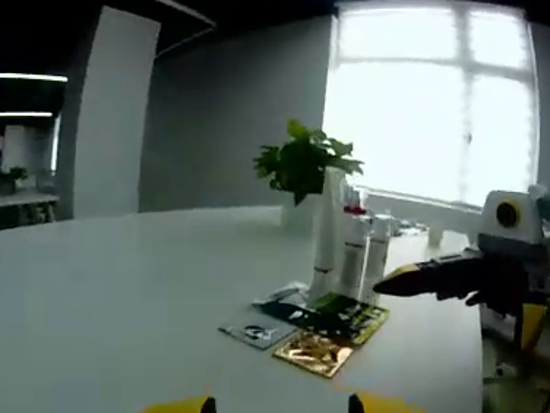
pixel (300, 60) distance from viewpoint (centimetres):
258
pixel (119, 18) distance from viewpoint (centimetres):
228
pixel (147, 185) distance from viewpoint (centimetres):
372
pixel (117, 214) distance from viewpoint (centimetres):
265
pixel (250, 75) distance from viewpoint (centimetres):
287
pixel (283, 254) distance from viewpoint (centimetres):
69
